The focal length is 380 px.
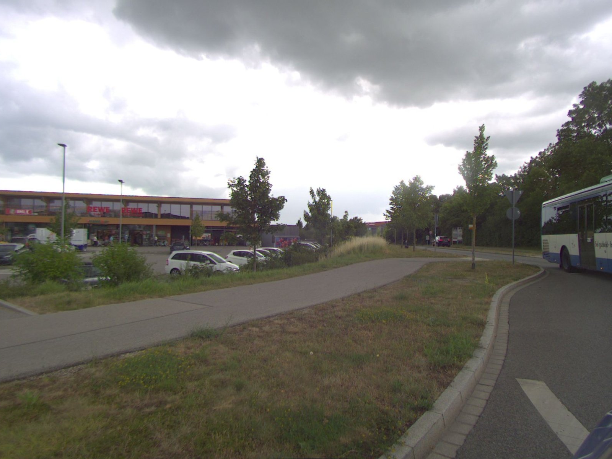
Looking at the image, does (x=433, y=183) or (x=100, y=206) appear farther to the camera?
(x=100, y=206)

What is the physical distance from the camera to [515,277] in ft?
36.3

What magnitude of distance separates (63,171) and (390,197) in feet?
90.7

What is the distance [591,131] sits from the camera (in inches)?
1339

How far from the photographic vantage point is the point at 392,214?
3685cm

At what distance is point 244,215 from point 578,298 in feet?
46.5

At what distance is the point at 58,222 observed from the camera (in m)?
27.8

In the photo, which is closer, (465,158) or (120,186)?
(465,158)

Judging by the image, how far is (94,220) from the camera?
5714 centimetres

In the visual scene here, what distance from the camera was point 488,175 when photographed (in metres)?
14.4

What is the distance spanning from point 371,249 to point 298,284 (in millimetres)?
15776

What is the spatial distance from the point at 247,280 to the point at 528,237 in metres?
45.2

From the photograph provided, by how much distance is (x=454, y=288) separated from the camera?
8.61 metres

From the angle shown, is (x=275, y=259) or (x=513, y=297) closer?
(x=513, y=297)

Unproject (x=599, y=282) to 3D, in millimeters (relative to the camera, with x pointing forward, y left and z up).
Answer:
(10537, -8263, -1445)

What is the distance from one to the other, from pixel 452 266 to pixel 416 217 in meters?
14.3

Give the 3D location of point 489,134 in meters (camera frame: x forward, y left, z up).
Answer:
(14.01, -6.85, 3.41)

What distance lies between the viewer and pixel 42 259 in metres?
12.0

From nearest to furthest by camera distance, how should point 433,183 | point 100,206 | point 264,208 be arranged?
point 264,208
point 433,183
point 100,206

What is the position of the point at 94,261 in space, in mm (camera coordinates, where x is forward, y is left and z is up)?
(10829, 5945, -850)

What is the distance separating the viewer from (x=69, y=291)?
28.9 feet

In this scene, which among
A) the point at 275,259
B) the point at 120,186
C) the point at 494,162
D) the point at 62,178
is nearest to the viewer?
the point at 494,162

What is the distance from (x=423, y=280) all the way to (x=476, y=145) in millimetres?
6205
